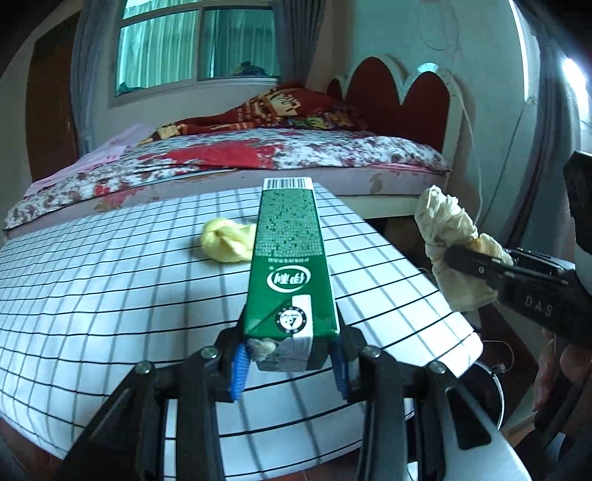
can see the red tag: no
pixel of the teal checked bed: not visible
pixel (196, 226) depth: 37.7 centimeters
camera depth of pixel (316, 443): 12.2 centimeters
